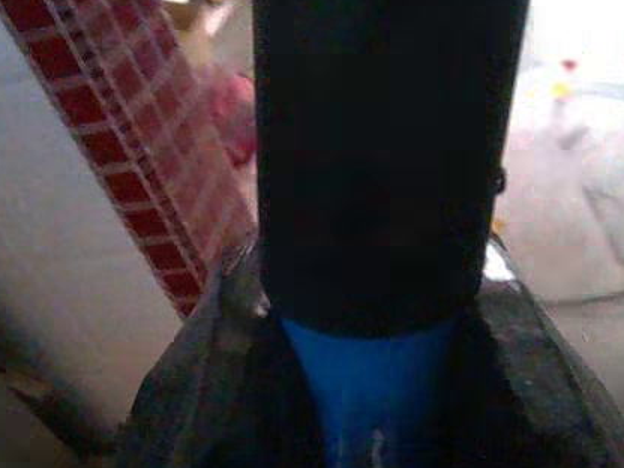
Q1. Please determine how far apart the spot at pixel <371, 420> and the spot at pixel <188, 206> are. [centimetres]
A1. 62.8 centimetres

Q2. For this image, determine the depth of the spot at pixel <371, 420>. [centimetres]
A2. 6.7 centimetres

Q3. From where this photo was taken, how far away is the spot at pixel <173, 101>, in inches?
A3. 26.2 inches

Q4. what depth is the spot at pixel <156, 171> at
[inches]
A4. 24.5 inches

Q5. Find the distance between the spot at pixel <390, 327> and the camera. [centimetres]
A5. 6.3 centimetres

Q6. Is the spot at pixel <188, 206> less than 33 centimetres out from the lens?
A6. no

